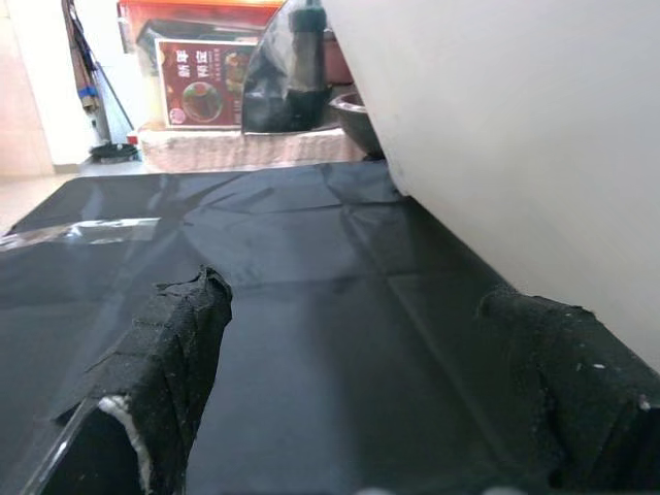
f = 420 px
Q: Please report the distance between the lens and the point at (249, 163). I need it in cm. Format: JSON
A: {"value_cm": 100.1}
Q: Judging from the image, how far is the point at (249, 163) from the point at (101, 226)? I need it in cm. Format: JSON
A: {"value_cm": 57.4}
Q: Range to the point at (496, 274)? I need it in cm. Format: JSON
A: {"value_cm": 37.5}
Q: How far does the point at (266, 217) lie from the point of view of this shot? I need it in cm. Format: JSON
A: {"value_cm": 49.3}
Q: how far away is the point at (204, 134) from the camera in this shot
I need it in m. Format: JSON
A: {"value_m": 0.963}
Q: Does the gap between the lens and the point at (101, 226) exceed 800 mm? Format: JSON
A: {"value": false}
